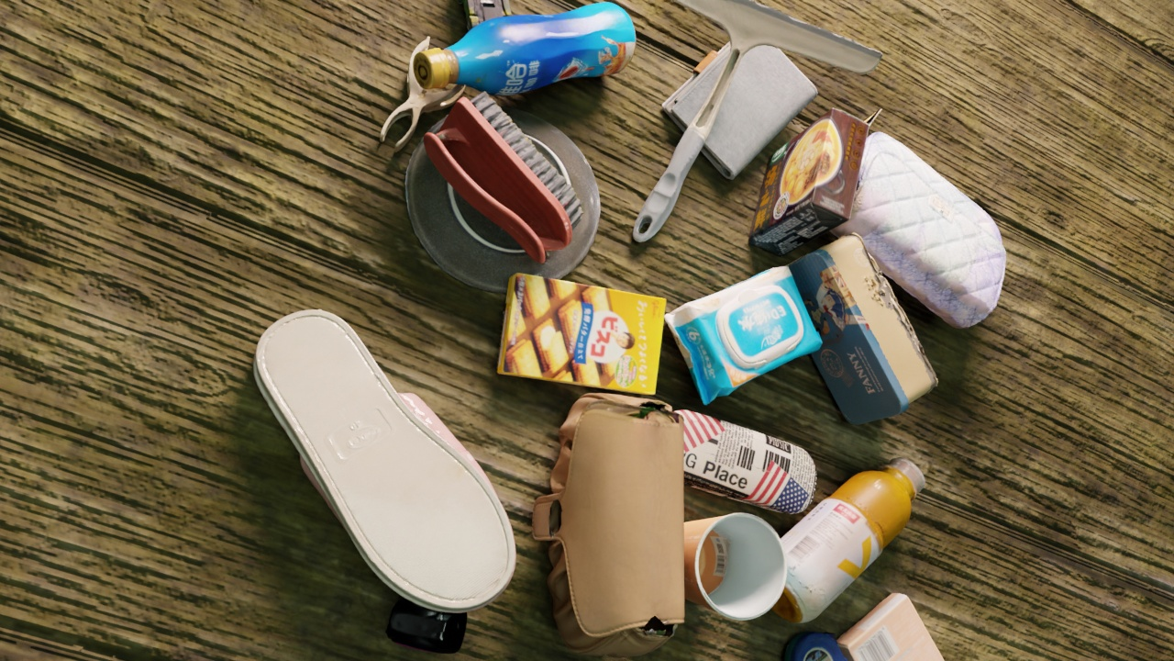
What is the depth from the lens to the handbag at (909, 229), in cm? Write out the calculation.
Edge pixels: (858, 181), (1000, 297)
Real size across the view ≈ 18.4 cm
Apparent size = √((1000 - 858)² + (297 - 181)²) = 183 px
Focal length ≈ 840 px
Distance from the camera = focal length · real size / apparent size = 840 · 18.4 / 183 = 84.5 cm
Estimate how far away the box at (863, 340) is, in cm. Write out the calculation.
Edge pixels: (816, 250), (898, 414)
Real size across the view ≈ 17.5 cm
Apparent size = √((898 - 816)² + (414 - 250)²) = 183 px
Distance from the camera = focal length · real size / apparent size = 840 · 17.5 / 183 = 80.3 cm
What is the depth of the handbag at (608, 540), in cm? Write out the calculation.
Edge pixels: (608, 394), (611, 656)
Real size across the view ≈ 20.5 cm
Apparent size = √((611 - 608)² + (656 - 394)²) = 262 px
Distance from the camera = focal length · real size / apparent size = 840 · 20.5 / 262 = 65.7 cm
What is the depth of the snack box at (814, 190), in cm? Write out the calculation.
Edge pixels: (832, 108), (791, 251)
Real size across the view ≈ 14.3 cm
Apparent size = √((832 - 791)² + (251 - 108)²) = 149 px
Distance from the camera = focal length · real size / apparent size = 840 · 14.3 / 149 = 80.6 cm
